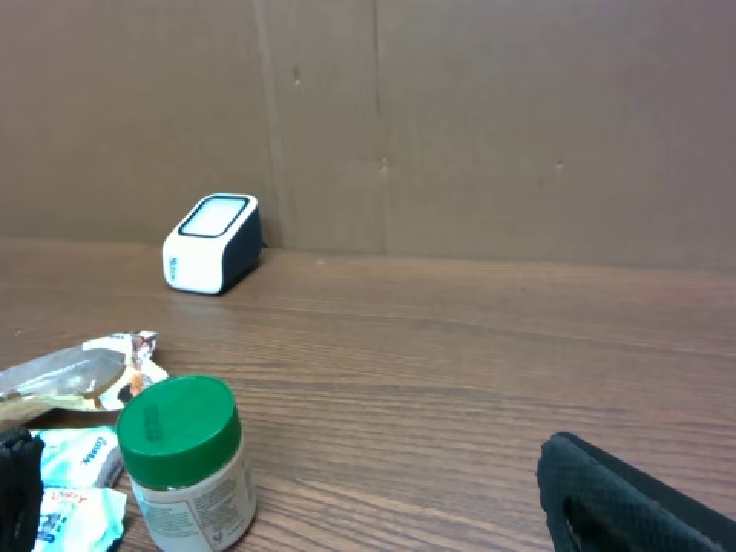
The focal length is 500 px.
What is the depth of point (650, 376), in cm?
38.2
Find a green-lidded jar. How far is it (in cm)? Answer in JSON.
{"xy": [178, 427], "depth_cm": 26.4}
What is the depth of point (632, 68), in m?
0.473
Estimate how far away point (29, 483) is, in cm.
9.1
